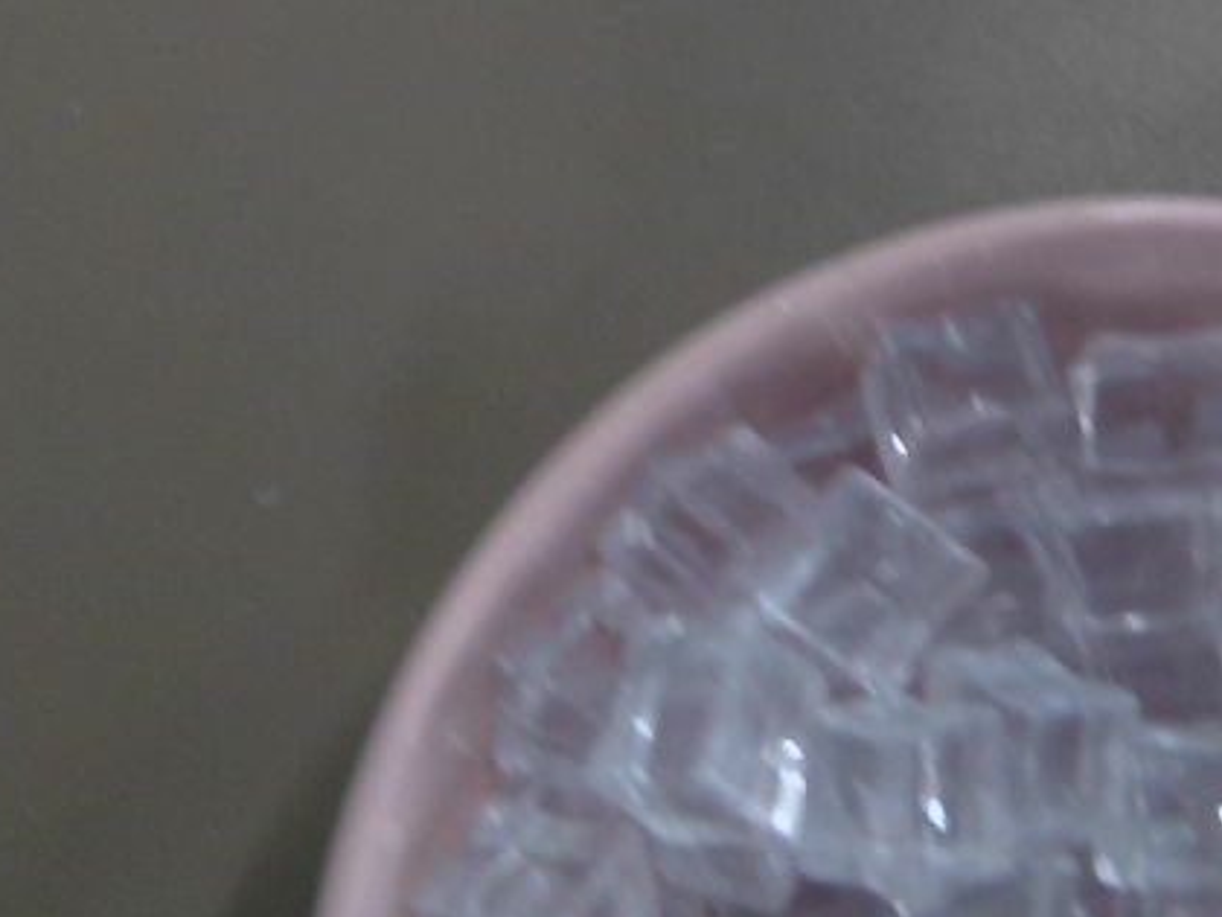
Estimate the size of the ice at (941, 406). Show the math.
Physical span: about 2.8 cm
Edges: (872, 424), (1058, 378)
Span in the image = sqrt((1058 - 872)^2 + (424 - 378)^2) = 192 px
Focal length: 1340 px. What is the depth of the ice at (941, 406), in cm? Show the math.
Distance from the camera = focal length * physical span / span in the image = 1340 * 2.8 / 192 = 19.5 cm
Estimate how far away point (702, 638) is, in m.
0.177
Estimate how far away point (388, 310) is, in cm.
26.2
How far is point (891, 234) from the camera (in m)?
0.272
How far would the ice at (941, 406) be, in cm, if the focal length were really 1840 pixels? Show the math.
Distance from the camera = focal length * physical span / span in the image = 1840 * 2.8 / 192 = 26.8 cm
